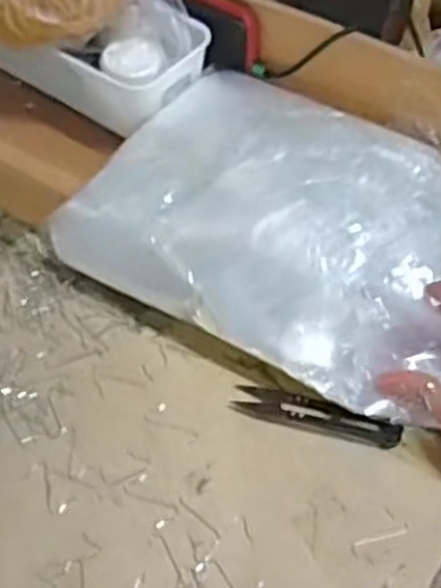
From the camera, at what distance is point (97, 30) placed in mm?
598

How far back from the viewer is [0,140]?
636 mm

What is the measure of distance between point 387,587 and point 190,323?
200 mm

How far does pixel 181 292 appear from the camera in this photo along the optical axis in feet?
1.655

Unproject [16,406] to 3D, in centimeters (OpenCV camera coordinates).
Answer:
(-12.2, 6.8, 48.8)

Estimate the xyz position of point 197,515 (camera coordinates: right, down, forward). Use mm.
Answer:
(-13, 125, 446)

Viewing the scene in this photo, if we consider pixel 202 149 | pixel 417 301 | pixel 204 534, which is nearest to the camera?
pixel 204 534

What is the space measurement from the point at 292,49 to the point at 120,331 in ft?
0.806

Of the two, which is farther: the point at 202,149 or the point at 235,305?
the point at 202,149

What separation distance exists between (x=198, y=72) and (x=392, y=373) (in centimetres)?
28.3

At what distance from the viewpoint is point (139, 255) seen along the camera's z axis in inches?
20.26

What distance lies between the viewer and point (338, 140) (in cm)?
54.7

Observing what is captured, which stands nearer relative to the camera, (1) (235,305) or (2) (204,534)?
(2) (204,534)

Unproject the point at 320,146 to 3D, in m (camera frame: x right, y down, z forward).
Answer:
(0.065, -0.094, 0.542)

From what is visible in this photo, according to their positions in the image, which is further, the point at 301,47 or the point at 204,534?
the point at 301,47

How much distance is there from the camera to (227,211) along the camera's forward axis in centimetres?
51.6

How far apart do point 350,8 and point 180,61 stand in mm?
1945

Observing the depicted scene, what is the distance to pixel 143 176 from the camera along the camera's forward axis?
1.784 ft

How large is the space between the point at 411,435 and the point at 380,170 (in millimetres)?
173

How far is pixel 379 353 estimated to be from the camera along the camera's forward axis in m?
0.475

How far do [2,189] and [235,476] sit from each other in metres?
0.281

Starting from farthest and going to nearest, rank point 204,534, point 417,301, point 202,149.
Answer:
1. point 202,149
2. point 417,301
3. point 204,534

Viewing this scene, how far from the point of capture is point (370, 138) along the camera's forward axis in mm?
553
